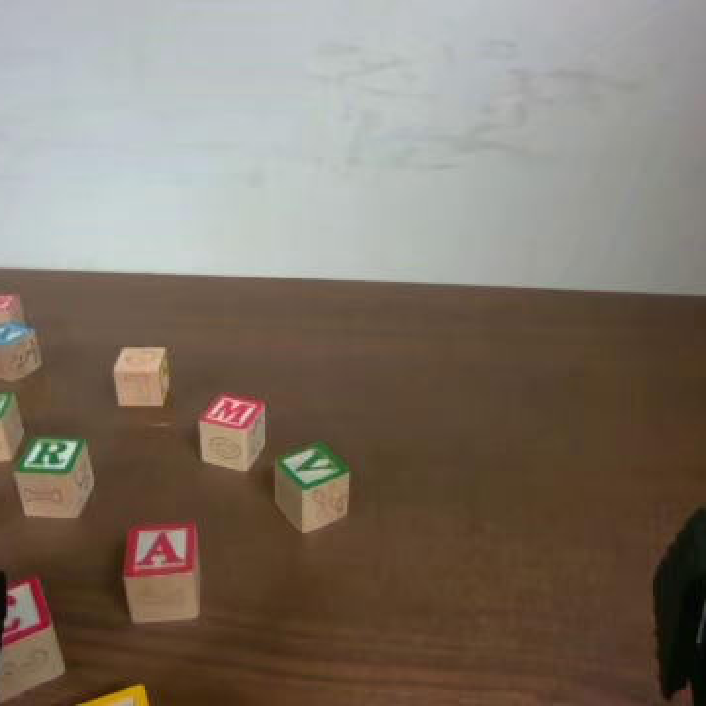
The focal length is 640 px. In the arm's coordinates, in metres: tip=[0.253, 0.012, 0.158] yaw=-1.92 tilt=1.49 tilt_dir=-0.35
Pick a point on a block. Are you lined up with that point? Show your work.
Block: at (159, 561)
Spot straight below the gripper: below the picture
Offset right in the picture ≈ -0.061 m
Offset up in the picture ≈ 0.131 m
Picture right, in the arm's axes = (cos(yaw), sin(yaw)) = (cos(-1.92), sin(-1.92)) = (-0.342, -0.940)
Picture up, in the arm's axes = (-sin(yaw), cos(yaw)) = (0.940, -0.342)
Move = offset right × picture right + offset up × picture up = -0.061 × (-0.342, -0.940) + 0.131 × (0.940, -0.342) = (0.144, 0.013) m
Goal = tip + move = (0.253, 0.012) + (0.144, 0.013) = (0.397, 0.025) m
Length of the move = √(0.144² + 0.013²) = 0.145 m
Lined up (within 0.02 m)? 0.145 ≥ 0.02, so no
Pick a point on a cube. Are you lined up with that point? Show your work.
Cube: at (312, 473)
Spot straight below the gripper: below the picture
Offset right in the picture ≈ 0.007 m
Offset up in the picture ≈ 0.191 m
Picture right, in the arm's axes = (cos(yaw), sin(yaw)) = (cos(-1.92), sin(-1.92)) = (-0.342, -0.940)
Picture up, in the arm's axes = (-sin(yaw), cos(yaw)) = (0.940, -0.342)
Move = offset right × picture right + offset up × picture up = 0.007 × (-0.342, -0.940) + 0.191 × (0.940, -0.342) = (0.177, -0.072) m
Goal = tip + move = (0.253, 0.012) + (0.177, -0.072) = (0.430, -0.060) m
Length of the move = √(0.177² + (-0.072)²) = 0.191 m
Lined up (within 0.02 m)? 0.191 ≥ 0.02, so no
